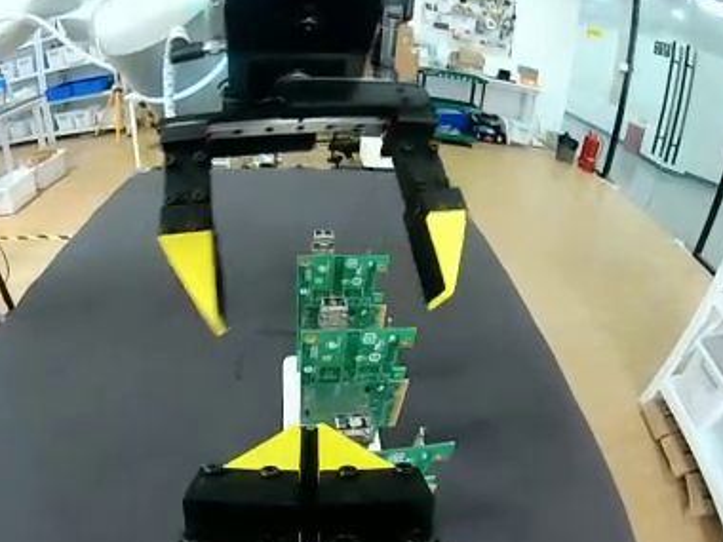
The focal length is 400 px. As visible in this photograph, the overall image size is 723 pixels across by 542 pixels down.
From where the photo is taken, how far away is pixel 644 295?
1.91m

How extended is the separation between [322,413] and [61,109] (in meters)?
5.22

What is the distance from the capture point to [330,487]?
0.240ft

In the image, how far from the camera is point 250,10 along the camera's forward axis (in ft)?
0.44

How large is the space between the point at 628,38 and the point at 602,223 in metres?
2.39

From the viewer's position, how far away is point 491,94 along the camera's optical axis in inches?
156.51

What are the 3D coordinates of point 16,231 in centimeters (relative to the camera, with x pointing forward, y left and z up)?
(195.5, 229.5, 29.7)

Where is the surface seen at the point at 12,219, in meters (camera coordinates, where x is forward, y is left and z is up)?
(2.079, 2.497, 0.405)

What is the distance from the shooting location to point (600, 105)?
12.256ft

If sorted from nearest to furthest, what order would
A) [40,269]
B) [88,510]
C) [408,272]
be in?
[88,510] < [408,272] < [40,269]

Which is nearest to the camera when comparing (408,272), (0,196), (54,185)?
(408,272)

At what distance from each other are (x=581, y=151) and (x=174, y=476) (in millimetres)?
4639

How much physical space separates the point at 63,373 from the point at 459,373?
410 millimetres

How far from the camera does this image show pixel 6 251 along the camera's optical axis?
174.4 centimetres

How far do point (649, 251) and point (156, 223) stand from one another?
9.875ft

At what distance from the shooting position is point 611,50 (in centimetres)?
334.2

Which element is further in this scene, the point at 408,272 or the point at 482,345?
the point at 408,272

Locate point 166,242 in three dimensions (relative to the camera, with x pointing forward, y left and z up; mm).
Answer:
(139, 73, 11)

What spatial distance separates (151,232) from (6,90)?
3.34 metres

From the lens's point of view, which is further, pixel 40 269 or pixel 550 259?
pixel 550 259

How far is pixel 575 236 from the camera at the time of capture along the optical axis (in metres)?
2.39

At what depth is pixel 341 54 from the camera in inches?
6.59
